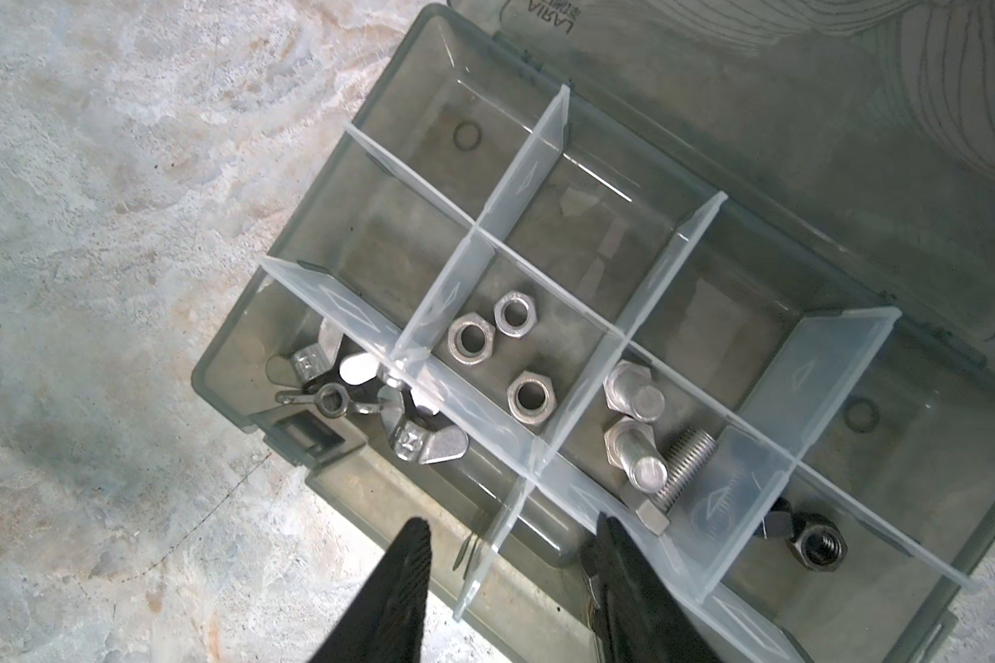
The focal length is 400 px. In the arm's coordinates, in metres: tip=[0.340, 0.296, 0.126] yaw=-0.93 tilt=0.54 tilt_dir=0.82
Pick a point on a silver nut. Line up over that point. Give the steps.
Silver nut: pixel (472, 333)
Going straight down, the gripper lands at: (520, 457)
Gap right in the image ~ -0.028 m
Gap up in the image ~ 0.047 m
Image right, in the arm's axes = (cos(yaw), sin(yaw)) = (cos(-0.93), sin(-0.93)) = (0.598, -0.802)
Image up, in the arm's axes = (-sin(yaw), cos(yaw)) = (0.802, 0.598)
Move = gap right * image right + gap up * image up = -0.028 * (0.598, -0.802) + 0.047 * (0.802, 0.598) = (0.021, 0.051) m
Target = tip + move = (0.340, 0.296) + (0.021, 0.051) = (0.361, 0.347) m
Distance to move = sqrt(0.021**2 + 0.051**2) = 0.055 m
Lined up to begin with (within 0.02 m)? 0.055 >= 0.02, so no
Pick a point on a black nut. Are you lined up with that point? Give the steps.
Black nut: pixel (819, 547)
Going straight down, the gripper lands at: (520, 457)
Gap right in the image ~ 0.138 m
Gap up in the image ~ -0.048 m
Image right, in the arm's axes = (cos(yaw), sin(yaw)) = (cos(-0.93), sin(-0.93)) = (0.598, -0.802)
Image up, in the arm's axes = (-sin(yaw), cos(yaw)) = (0.802, 0.598)
Move = gap right * image right + gap up * image up = 0.138 * (0.598, -0.802) + (-0.048) * (0.802, 0.598) = (0.044, -0.139) m
Target = tip + move = (0.340, 0.296) + (0.044, -0.139) = (0.384, 0.157) m
Distance to move = sqrt(0.044**2 + (-0.139)**2) = 0.146 m
Lined up (within 0.02 m)? 0.146 >= 0.02, so no
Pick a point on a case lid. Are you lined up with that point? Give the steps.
Case lid: pixel (855, 90)
Going straight down, the gripper lands at: (520, 457)
Gap right in the image ~ 0.166 m
Gap up in the image ~ 0.161 m
Image right, in the arm's axes = (cos(yaw), sin(yaw)) = (cos(-0.93), sin(-0.93)) = (0.598, -0.802)
Image up, in the arm's axes = (-sin(yaw), cos(yaw)) = (0.802, 0.598)
Move = gap right * image right + gap up * image up = 0.166 * (0.598, -0.802) + 0.161 * (0.802, 0.598) = (0.228, -0.037) m
Target = tip + move = (0.340, 0.296) + (0.228, -0.037) = (0.568, 0.259) m
Distance to move = sqrt(0.228**2 + (-0.037)**2) = 0.231 m
Lined up (within 0.02 m)? 0.231 >= 0.02, so no
